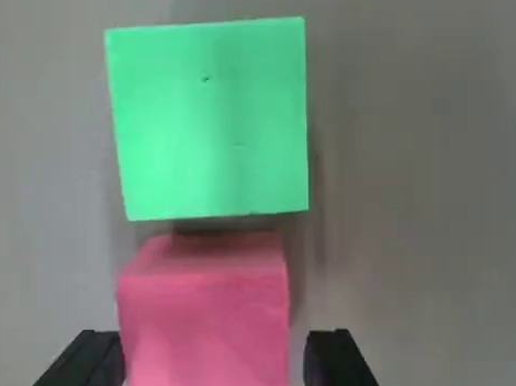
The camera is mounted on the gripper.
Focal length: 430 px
What is the Euclidean distance between the green cube at pixel (209, 95) and the red block at pixel (203, 301)? Measure in centimetres.

6.8 centimetres.

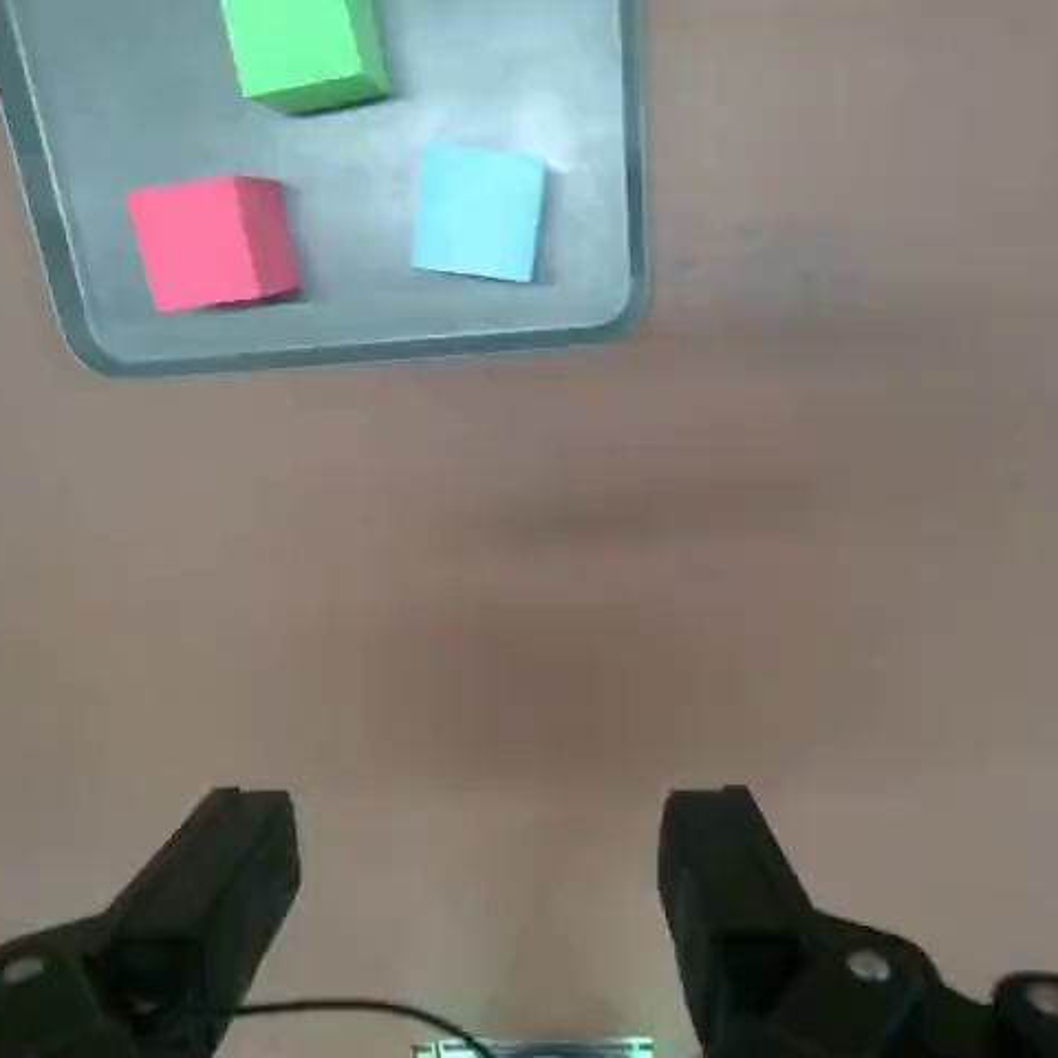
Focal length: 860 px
What is the Euclidean distance between the red block at pixel (212, 236) and the gray tray at pixel (120, 98)? Measure in centimetres.

12.1 centimetres.

